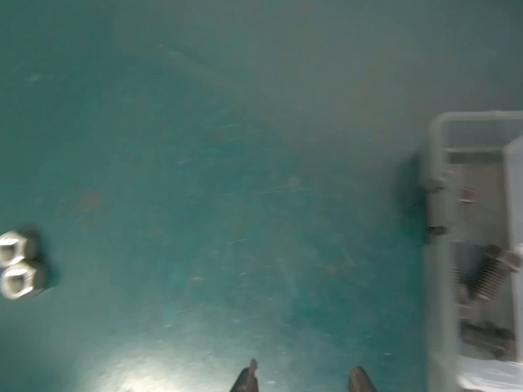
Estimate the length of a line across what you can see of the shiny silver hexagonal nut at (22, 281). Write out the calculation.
True size ≈ 2.6 cm
Opposite edges: (19, 262), (25, 297)
Apparent size = √((25 − 19)² + (297 − 262)²) = 36 px
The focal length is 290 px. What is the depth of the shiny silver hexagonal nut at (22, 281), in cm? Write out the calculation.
Depth = focal length × true size ÷ apparent size = 290 × 2.6 ÷ 36 = 20.9 cm
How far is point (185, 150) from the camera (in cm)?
23.6
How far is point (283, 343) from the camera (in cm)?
21.6
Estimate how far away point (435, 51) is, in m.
0.23
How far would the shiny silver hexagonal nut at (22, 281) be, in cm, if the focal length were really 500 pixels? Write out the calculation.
Depth = focal length × true size ÷ apparent size = 500 × 2.6 ÷ 36 = 36.1 cm
